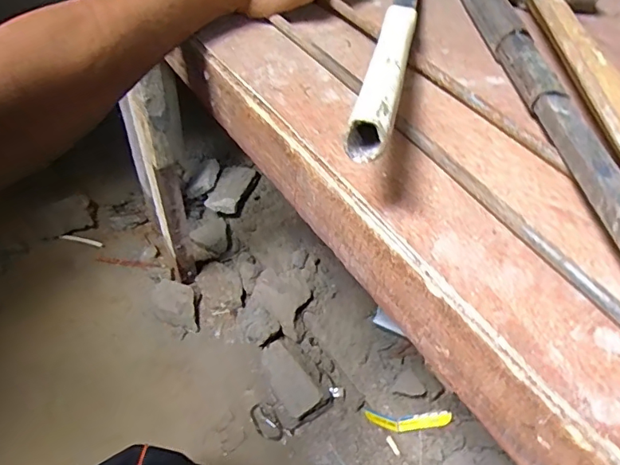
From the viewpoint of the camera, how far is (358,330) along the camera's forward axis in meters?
0.933

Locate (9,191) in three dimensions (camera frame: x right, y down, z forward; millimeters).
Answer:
(-678, -92, 1109)

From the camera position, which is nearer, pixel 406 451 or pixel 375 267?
pixel 375 267

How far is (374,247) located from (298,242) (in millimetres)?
770

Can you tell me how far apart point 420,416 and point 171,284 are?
1.830ft

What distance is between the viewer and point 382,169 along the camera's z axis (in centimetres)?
30.6

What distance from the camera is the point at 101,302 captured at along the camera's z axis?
1.022m

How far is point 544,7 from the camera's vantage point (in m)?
0.382

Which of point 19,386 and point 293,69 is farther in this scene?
point 19,386

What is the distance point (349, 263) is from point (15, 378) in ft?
2.728

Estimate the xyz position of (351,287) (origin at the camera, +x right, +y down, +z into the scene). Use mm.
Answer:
(83, 108, 978)

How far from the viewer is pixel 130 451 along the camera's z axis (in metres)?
0.635

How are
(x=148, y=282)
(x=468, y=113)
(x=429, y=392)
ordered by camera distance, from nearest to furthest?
(x=468, y=113)
(x=429, y=392)
(x=148, y=282)

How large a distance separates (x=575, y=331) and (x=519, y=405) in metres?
0.044

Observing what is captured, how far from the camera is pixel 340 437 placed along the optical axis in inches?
33.00

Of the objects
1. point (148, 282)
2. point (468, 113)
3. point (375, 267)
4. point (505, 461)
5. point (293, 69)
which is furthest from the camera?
point (148, 282)

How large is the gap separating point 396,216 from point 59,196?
3.660 ft

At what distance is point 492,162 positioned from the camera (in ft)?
1.016

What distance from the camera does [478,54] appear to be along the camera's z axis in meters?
0.405

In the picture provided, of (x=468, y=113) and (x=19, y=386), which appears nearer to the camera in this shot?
(x=468, y=113)

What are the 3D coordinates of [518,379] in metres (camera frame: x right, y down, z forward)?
(0.097, 0.068, 0.229)

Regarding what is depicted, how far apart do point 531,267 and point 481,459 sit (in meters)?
0.629

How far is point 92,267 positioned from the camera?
1.077 metres
